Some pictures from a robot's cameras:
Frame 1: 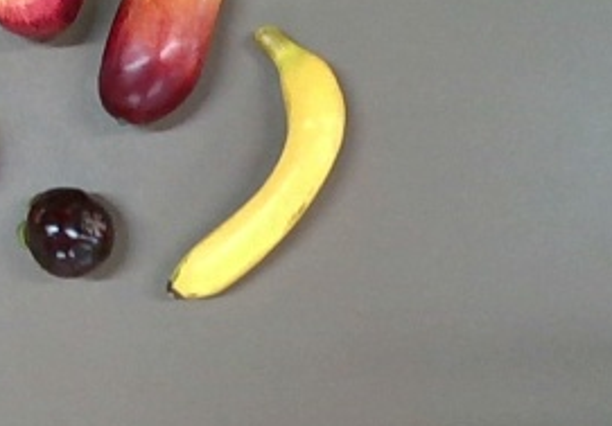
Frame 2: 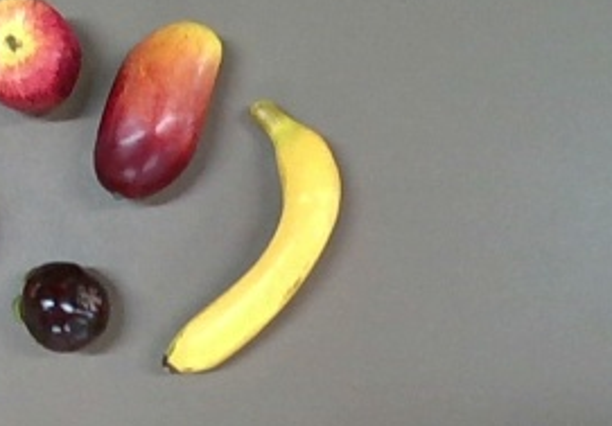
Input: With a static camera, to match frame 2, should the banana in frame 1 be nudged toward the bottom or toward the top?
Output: Toward the bottom
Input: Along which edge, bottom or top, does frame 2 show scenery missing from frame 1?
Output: Top
